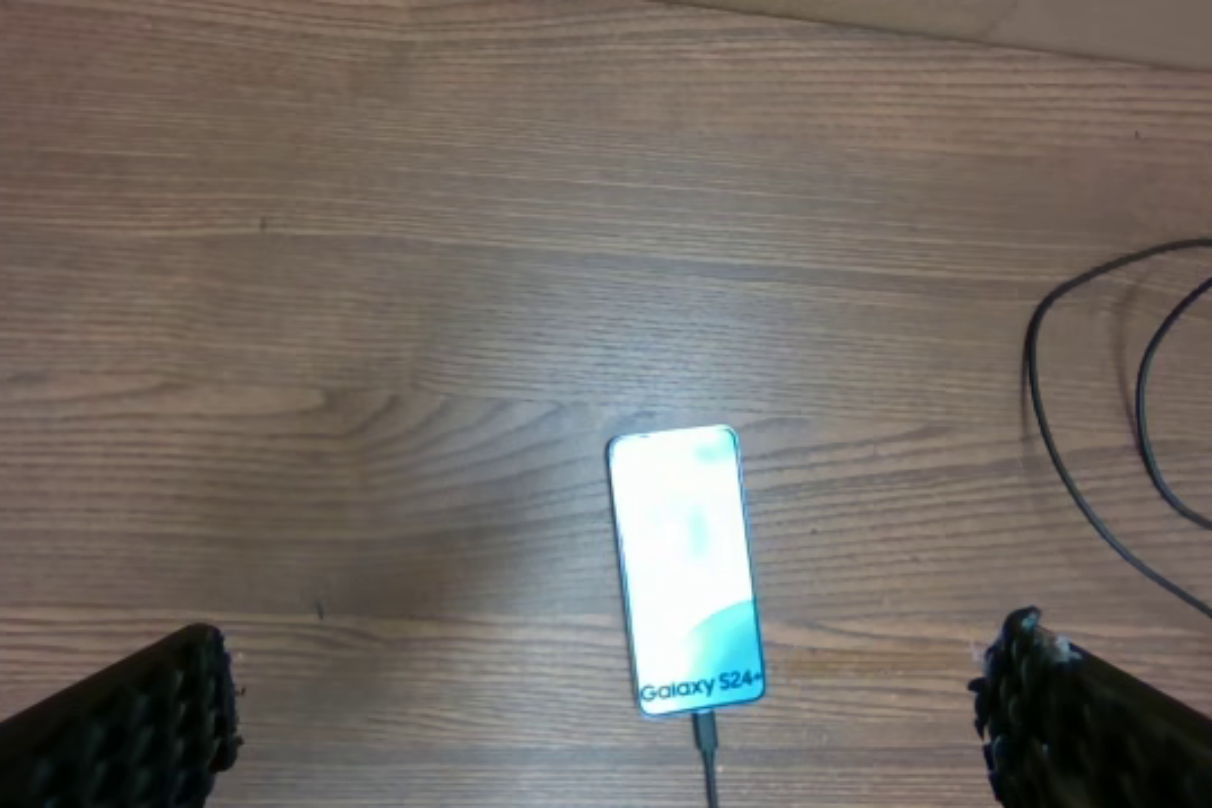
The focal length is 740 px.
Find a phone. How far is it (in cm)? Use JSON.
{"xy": [678, 475], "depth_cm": 42.1}
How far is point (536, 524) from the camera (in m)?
0.416
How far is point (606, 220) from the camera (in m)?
0.438
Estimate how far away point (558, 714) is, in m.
0.409
